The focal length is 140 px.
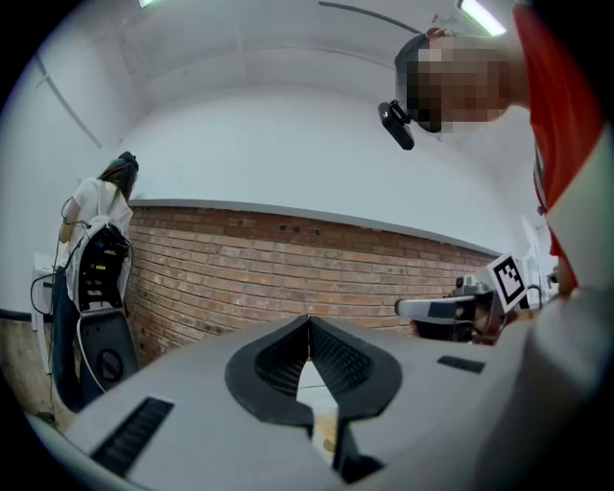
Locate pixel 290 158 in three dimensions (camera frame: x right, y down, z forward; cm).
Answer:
(-9.9, -53.3, 80.7)

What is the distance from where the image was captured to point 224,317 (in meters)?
0.64

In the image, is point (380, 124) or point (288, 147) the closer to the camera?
point (288, 147)

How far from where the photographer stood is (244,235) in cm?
78.6

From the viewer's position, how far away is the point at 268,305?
2.254ft

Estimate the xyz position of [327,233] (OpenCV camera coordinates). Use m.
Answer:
(0.124, -0.069, 0.832)

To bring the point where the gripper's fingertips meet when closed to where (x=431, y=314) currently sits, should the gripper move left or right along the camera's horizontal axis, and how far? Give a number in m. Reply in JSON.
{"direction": "right", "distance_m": 0.147}

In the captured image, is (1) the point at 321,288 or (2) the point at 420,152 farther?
(2) the point at 420,152

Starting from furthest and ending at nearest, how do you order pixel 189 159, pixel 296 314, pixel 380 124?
pixel 380 124
pixel 189 159
pixel 296 314

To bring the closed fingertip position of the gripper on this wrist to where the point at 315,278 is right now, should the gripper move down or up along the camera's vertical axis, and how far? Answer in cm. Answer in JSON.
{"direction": "down", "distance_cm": 12.2}

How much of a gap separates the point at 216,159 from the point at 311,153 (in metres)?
0.62

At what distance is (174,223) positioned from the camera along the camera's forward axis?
0.77 m

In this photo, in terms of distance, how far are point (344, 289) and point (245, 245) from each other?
598 mm

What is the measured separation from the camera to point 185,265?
0.70 metres

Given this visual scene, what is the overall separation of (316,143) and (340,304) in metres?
1.03

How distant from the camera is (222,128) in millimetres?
870

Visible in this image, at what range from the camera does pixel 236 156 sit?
784 millimetres

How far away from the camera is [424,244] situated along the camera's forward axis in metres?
0.88

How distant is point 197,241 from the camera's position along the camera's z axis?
2.461ft

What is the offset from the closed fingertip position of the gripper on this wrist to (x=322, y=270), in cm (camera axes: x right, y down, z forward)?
(8.0, 8.4, 65.6)

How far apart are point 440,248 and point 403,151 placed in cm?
86.3

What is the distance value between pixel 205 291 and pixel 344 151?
1228mm

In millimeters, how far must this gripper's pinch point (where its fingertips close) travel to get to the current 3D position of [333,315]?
679

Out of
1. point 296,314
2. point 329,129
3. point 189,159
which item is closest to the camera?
point 296,314

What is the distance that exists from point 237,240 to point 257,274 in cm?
23.2

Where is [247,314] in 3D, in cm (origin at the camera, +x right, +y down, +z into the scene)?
(-30.0, 34.8, 66.3)

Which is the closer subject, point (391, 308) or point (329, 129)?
point (391, 308)
